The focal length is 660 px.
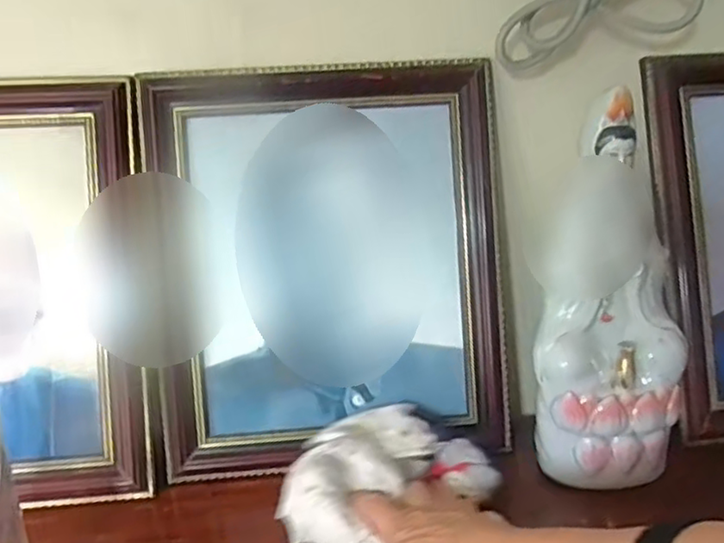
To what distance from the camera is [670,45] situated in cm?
66.9

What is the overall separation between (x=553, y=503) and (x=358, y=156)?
360 millimetres

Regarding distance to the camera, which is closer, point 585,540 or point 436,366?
point 585,540

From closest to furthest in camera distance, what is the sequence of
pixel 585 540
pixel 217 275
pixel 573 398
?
pixel 585 540 → pixel 573 398 → pixel 217 275

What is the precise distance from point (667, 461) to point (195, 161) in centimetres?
50.7

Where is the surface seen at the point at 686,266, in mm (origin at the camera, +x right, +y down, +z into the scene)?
(310, -5, 630)

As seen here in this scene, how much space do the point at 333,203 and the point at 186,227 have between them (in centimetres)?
13.5

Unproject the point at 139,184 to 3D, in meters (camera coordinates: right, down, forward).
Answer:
(-0.199, -0.078, 0.589)

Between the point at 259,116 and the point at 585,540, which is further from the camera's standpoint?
the point at 259,116

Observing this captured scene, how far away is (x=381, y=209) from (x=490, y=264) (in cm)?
11.5

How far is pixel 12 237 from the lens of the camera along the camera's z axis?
60.8 centimetres

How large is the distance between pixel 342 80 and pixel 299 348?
247 mm

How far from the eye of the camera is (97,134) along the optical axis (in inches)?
23.11

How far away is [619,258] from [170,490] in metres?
0.45

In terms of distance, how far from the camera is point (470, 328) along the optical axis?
2.048 ft

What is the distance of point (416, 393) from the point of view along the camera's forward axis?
632 mm

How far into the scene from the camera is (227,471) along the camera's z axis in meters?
0.61

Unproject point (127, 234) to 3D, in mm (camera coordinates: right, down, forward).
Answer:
(-215, -34, 604)

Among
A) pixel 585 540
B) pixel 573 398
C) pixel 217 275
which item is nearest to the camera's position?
pixel 585 540

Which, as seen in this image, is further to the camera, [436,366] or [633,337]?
[436,366]

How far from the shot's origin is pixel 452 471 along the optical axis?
0.56 metres

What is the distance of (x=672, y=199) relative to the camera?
2.080 ft

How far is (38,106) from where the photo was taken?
597 mm
